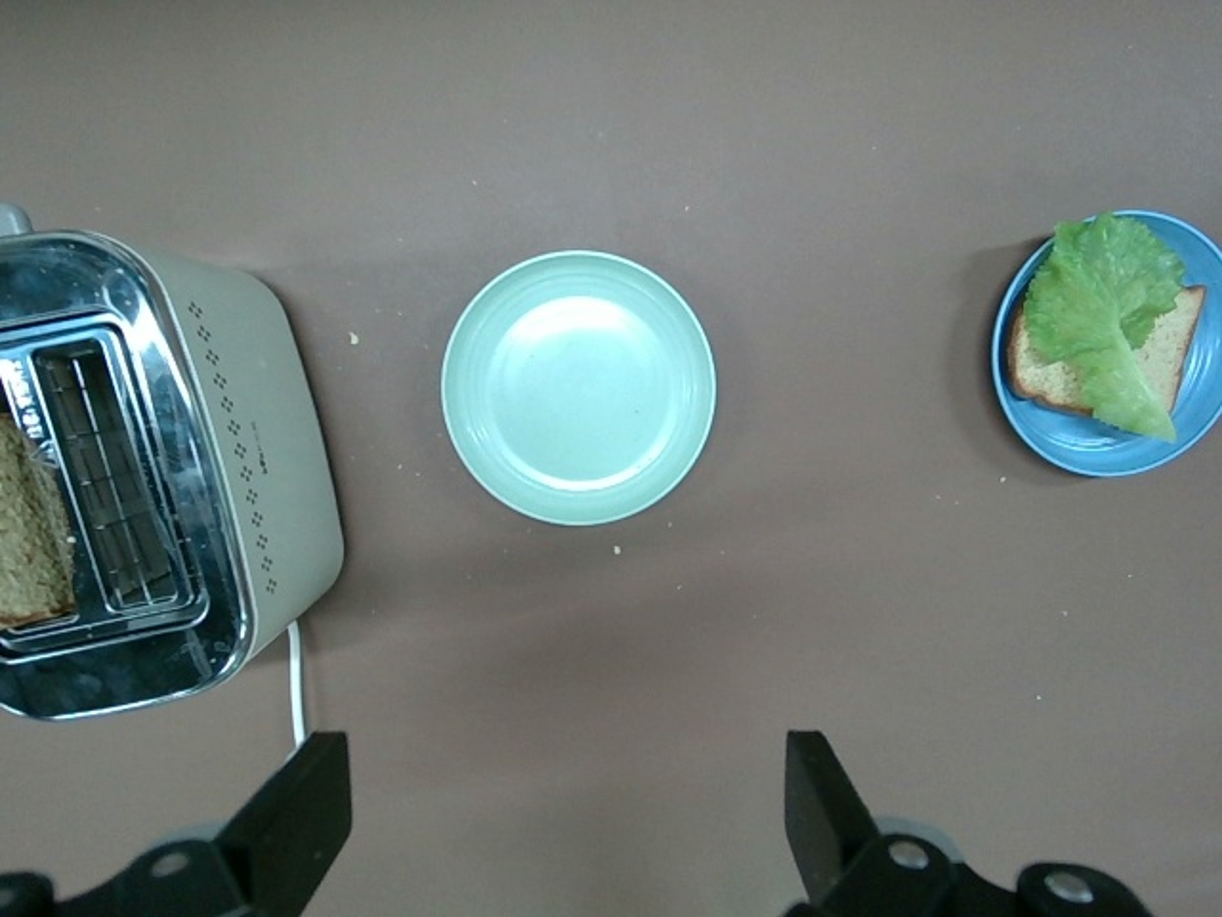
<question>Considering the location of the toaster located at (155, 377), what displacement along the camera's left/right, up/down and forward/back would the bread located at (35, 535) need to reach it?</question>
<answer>Right by 6.8 cm / up by 8.1 cm / back by 0.8 cm</answer>
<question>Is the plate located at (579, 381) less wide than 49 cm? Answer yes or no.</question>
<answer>Yes</answer>
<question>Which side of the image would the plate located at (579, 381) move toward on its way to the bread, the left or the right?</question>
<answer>Left</answer>
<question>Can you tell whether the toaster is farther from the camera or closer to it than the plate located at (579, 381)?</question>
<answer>Closer</answer>
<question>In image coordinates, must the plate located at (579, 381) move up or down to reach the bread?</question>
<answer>Down</answer>
